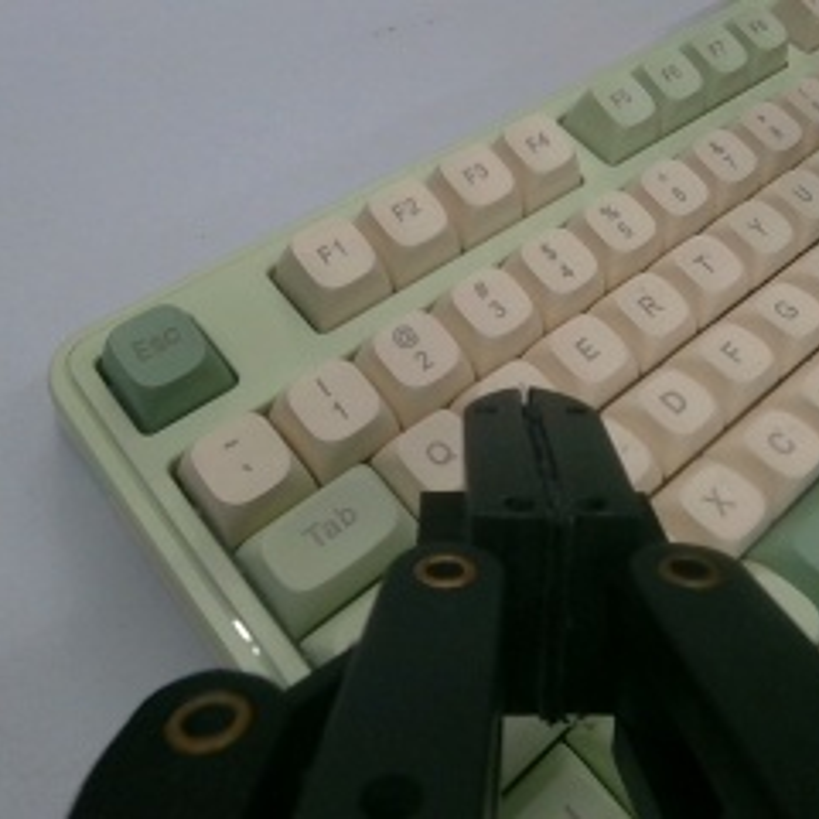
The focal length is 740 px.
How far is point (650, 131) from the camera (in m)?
0.183
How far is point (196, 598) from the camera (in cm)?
12.1
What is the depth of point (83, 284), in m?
0.188
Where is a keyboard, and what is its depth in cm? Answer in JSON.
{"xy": [646, 250], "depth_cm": 16.2}
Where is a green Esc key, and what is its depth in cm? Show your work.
Pixel: (162, 366)
Endpoints: (130, 318), (191, 409)
Span in pixels = sqrt((191 - 130)**2 + (409 - 318)**2) = 110 px
Physical span ~ 1.9 cm
Depth = focal length * physical span / span in pixels = 740 * 1.9 / 110 = 12.8 cm
